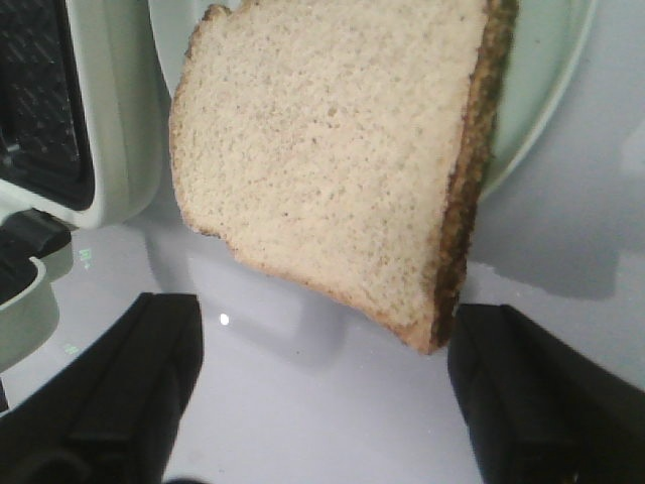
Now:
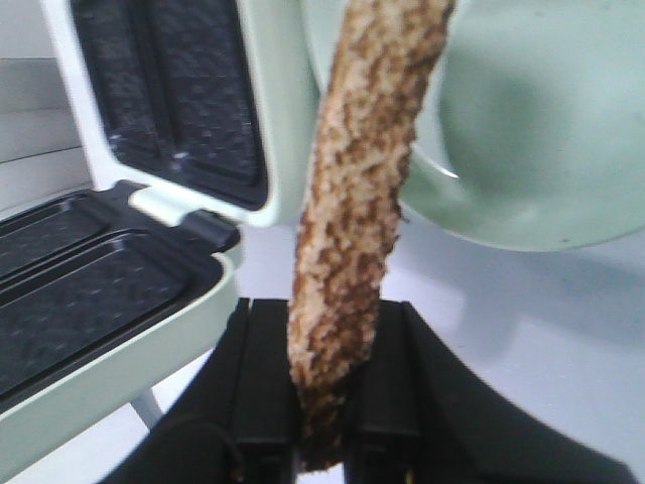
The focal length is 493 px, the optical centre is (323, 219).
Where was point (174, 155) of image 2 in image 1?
[7, 149]
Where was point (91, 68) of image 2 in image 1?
out of view
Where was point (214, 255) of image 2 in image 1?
[31, 259]
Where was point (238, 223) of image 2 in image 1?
[67, 223]
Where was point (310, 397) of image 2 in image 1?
moved
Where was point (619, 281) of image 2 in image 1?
hidden
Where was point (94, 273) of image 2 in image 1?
out of view
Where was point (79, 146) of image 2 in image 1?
out of view
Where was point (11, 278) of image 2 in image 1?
out of view
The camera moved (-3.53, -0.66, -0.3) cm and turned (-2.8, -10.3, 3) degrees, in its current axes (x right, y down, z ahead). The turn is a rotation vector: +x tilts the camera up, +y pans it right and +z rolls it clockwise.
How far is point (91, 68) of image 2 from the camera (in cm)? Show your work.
In image 1: out of view, so can't triangulate
Depth by eye ≈ 39.3 cm
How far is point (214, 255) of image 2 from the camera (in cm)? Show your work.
In image 1: (31, 259)
Lens distortion: small
Corrected for the turn = (31, 259) rotated by (2.8, 10.3, -3) degrees = (143, 244)
Disparity in x = 143 - 214 = -71 px
Pixels from centre = 143 - 323 = -180 px
Depth = (focal length * move right - pixels from centre * move ahead) / disparity = (493 * (-3.53) - (-180) * (-0.3)) / (-71) = (-1740.29 - 54) / (-71) = -1794.29 / (-71) = 25.3 cm
